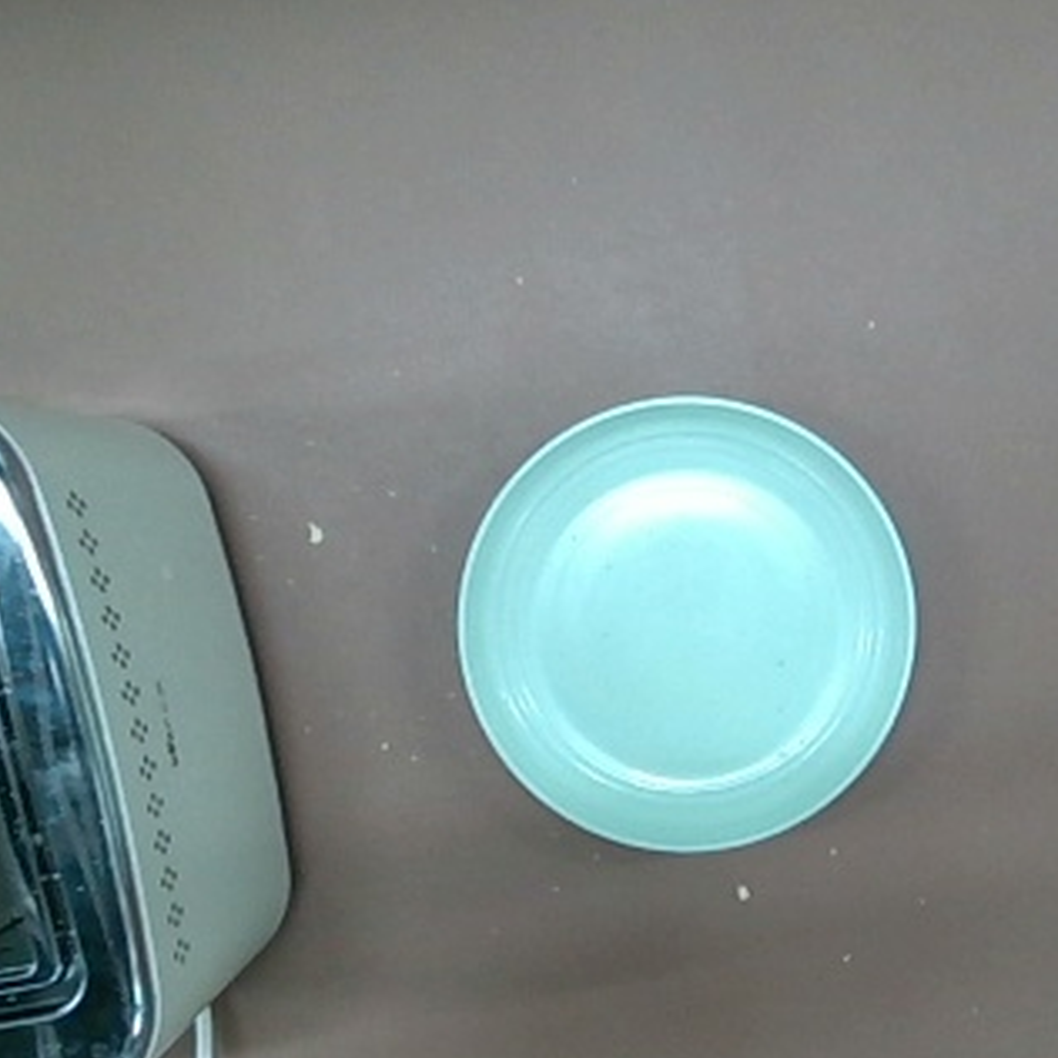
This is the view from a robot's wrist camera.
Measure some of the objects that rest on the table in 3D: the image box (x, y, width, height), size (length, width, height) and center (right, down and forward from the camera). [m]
- mint green plate: [459, 395, 458, 455], [0.195, 0.194, 0.019], [0.070, 0.044, 0.574] m

